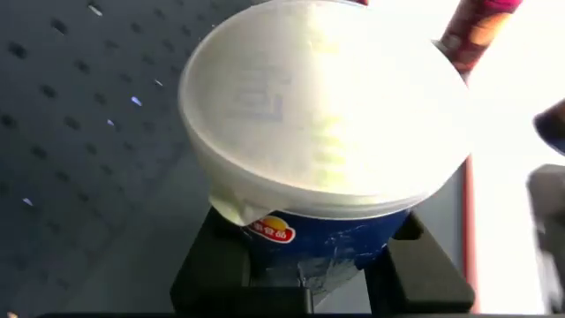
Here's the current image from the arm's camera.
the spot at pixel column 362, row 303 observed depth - 224 mm
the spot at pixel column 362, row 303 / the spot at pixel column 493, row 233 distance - 153 mm
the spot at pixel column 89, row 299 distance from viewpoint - 221 mm
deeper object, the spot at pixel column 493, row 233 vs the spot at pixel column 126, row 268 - The spot at pixel column 493, row 233
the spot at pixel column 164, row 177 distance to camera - 288 mm
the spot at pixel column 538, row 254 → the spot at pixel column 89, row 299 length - 388 mm
